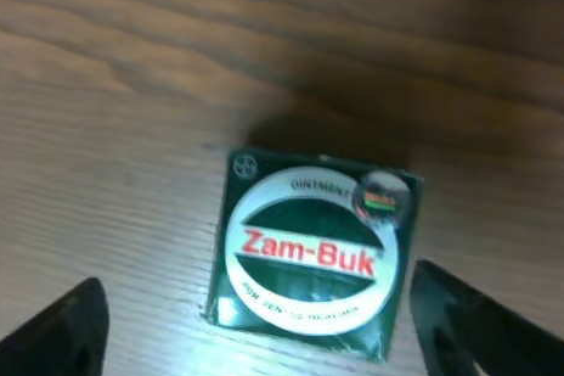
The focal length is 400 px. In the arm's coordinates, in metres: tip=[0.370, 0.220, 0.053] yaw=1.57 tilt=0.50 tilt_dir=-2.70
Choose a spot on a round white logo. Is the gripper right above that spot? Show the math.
Round white logo: pixel (334, 316)
Where the gripper would land: (270, 269)
Offset right in the picture ~ 0.021 m
Offset up in the picture ~ -0.015 m
Picture right, in the arm's axes = (cos(yaw), sin(yaw)) = (cos(1.57), sin(1.57)) = (0.001, 1.000)
Picture up, in the arm's axes = (-sin(yaw), cos(yaw)) = (-1.000, 0.001)
Move = offset right * picture right + offset up * picture up = 0.021 * (0.001, 1.000) + (-0.015) * (-1.000, 0.001) = (0.015, 0.021) m
Goal = tip + move = (0.370, 0.220) + (0.015, 0.021) = (0.385, 0.241) m
Length of the move = sqrt(0.015**2 + 0.021**2) = 0.026 m
Lined up (within 0.02 m)? 0.026 >= 0.02, so no
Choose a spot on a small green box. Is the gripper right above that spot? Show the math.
Small green box: pixel (317, 217)
Where the gripper would land: (270, 269)
Offset right in the picture ~ 0.015 m
Offset up in the picture ~ 0.017 m
Picture right, in the arm's axes = (cos(yaw), sin(yaw)) = (cos(1.57), sin(1.57)) = (0.001, 1.000)
Picture up, in the arm's axes = (-sin(yaw), cos(yaw)) = (-1.000, 0.001)
Move = offset right * picture right + offset up * picture up = 0.015 * (0.001, 1.000) + 0.017 * (-1.000, 0.001) = (-0.017, 0.015) m
Goal = tip + move = (0.370, 0.220) + (-0.017, 0.015) = (0.353, 0.235) m
Length of the move = sqrt((-0.017)**2 + 0.015**2) = 0.023 m
Lined up (within 0.02 m)? 0.023 >= 0.02, so no
